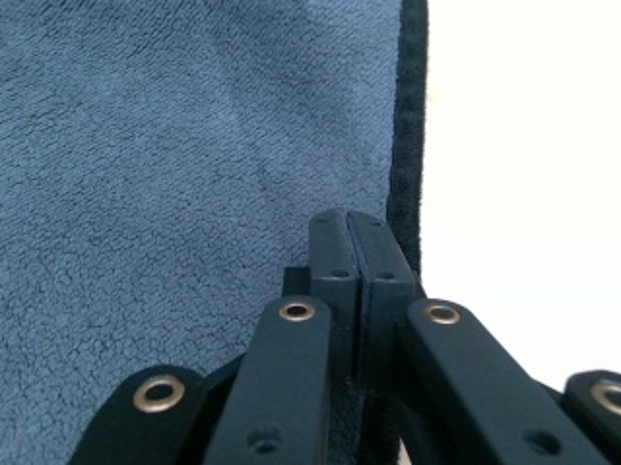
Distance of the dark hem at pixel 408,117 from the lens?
~13.3 cm
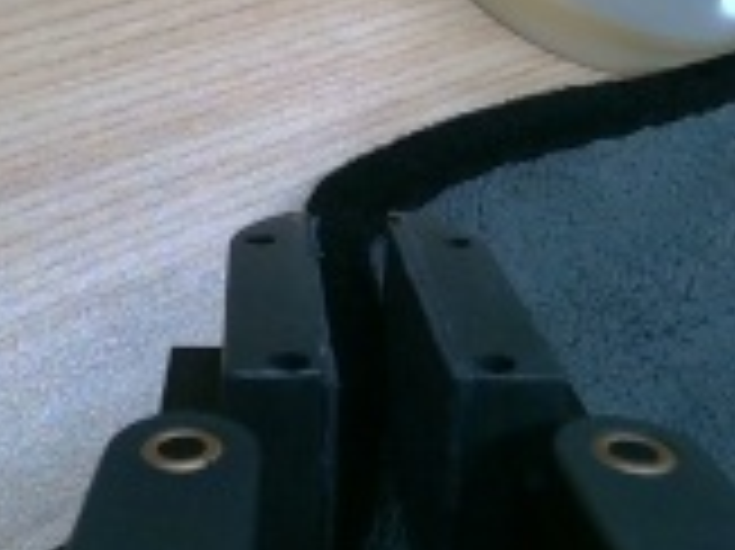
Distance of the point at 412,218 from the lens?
~10.1 cm
